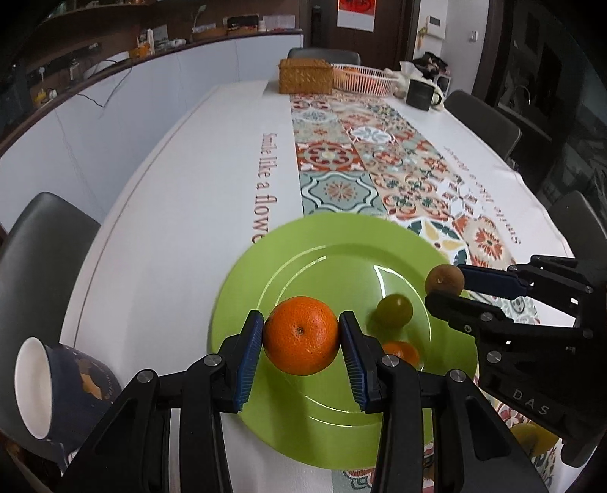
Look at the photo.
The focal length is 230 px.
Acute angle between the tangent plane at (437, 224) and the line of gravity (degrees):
90
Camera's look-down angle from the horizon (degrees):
52
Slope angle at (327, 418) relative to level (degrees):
24
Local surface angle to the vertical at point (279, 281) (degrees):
62
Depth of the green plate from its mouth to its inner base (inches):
0.6
